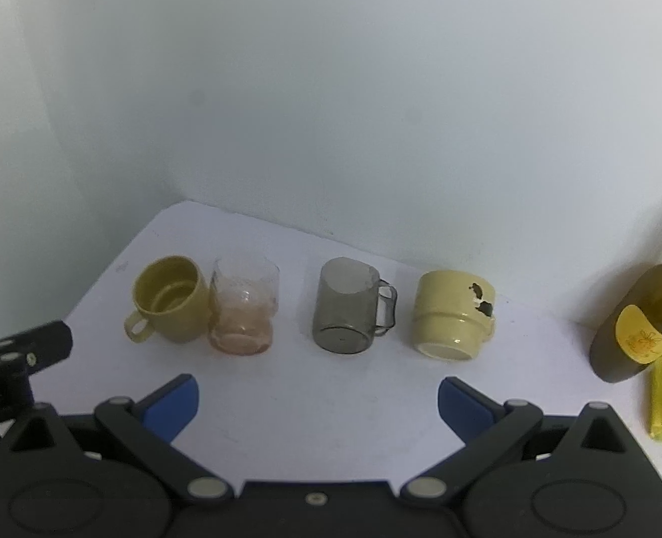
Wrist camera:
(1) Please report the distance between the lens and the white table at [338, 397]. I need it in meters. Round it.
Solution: Looks like 0.37 meters.
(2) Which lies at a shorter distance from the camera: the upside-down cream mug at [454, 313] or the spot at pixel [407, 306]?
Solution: The upside-down cream mug at [454, 313], it seems.
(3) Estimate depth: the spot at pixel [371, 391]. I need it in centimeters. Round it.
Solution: The camera is 38 centimeters from the spot at pixel [371, 391].
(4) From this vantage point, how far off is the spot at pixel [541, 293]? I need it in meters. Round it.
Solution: Somewhere near 0.42 meters.
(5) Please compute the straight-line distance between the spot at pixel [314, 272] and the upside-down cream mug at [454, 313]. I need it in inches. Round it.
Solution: They're about 8 inches apart.
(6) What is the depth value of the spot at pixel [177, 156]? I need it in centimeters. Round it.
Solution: 51 centimeters.
